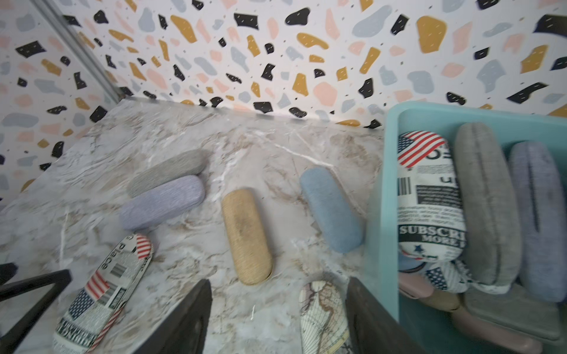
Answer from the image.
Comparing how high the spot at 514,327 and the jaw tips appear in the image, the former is lower.
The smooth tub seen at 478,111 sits 23.7cm from the camera.
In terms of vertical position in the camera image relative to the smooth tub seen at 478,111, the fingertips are further down.
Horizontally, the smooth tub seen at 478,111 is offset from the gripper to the right.
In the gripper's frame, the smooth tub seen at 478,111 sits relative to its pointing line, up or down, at 4.6cm up.
